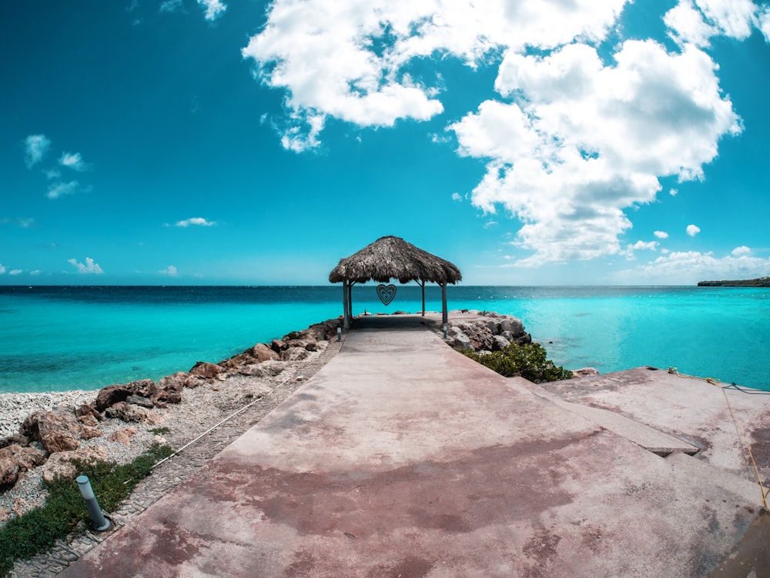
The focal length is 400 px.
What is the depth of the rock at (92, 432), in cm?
498.0
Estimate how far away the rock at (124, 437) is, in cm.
488.7
